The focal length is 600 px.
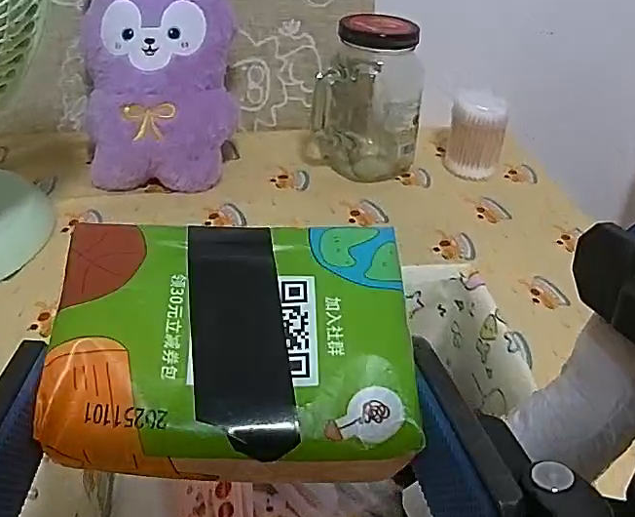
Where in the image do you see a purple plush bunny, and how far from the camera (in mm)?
(156, 80), 461 mm

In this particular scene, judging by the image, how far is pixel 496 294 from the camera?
426 mm

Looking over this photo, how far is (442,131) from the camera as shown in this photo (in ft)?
2.150

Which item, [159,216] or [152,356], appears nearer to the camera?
[152,356]

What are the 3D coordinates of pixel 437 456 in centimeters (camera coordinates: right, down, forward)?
(2.1, 3.3, 9.6)

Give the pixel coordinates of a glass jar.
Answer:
(368, 99)

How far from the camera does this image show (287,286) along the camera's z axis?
0.117m

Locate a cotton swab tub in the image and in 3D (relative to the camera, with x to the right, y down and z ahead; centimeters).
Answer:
(477, 136), at (15.3, -11.1, 54.5)

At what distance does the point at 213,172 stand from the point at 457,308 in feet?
0.961

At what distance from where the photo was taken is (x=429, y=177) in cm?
56.6

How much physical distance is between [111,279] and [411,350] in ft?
0.196

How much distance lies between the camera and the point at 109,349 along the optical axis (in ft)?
0.341

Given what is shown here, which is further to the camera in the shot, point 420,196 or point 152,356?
point 420,196

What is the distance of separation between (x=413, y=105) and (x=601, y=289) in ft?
1.394

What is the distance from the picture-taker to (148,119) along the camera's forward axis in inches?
18.53

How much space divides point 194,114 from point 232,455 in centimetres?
42.2

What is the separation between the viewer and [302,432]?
3.96 inches

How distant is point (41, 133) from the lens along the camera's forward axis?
562 millimetres

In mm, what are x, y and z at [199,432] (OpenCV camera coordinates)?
(-19, 30, 98)

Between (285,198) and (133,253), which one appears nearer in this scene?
(133,253)
